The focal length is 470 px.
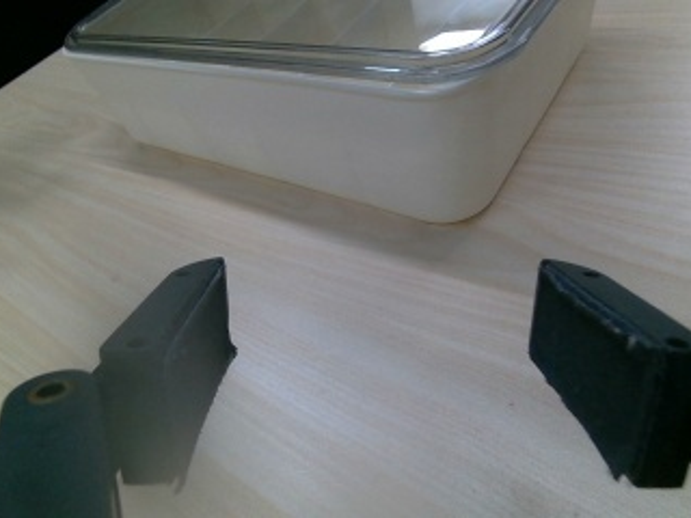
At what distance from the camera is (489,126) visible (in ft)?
0.587

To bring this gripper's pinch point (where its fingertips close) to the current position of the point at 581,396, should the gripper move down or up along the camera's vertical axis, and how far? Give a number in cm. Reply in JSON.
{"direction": "down", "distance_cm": 1.8}

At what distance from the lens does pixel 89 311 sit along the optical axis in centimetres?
24.5

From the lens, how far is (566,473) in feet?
0.473

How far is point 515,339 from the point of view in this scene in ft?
0.579

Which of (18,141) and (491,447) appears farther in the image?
(18,141)

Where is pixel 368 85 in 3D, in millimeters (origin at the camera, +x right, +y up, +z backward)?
(8, 63, -171)

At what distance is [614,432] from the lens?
75 mm

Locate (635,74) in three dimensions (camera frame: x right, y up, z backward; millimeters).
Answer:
(161, 102, -260)

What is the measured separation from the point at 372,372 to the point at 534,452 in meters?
0.062

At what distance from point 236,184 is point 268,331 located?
0.112m

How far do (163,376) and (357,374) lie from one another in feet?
0.408

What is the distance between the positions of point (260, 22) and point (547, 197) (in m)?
0.251

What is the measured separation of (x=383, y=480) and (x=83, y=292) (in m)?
0.195

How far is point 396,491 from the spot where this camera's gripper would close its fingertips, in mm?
81

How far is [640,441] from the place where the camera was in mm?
70

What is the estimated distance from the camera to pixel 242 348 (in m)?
0.205

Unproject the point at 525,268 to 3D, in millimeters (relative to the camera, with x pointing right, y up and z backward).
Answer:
(75, -4, -196)

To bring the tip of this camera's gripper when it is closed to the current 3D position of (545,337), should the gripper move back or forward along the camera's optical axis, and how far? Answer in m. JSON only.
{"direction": "back", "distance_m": 0.019}

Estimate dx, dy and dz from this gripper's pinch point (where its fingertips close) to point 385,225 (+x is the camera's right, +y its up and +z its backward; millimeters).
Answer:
(12, 23, -118)

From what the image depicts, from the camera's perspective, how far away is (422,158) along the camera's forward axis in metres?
0.189

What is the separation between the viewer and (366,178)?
0.219 meters

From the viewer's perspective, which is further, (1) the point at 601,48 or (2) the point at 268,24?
(2) the point at 268,24

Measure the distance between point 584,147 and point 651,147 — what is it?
28mm

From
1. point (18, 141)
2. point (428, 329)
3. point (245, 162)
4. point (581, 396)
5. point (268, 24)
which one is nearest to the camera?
point (581, 396)

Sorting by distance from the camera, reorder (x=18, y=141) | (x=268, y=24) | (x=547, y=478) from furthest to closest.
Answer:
(x=18, y=141) → (x=268, y=24) → (x=547, y=478)

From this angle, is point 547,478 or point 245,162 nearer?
point 547,478
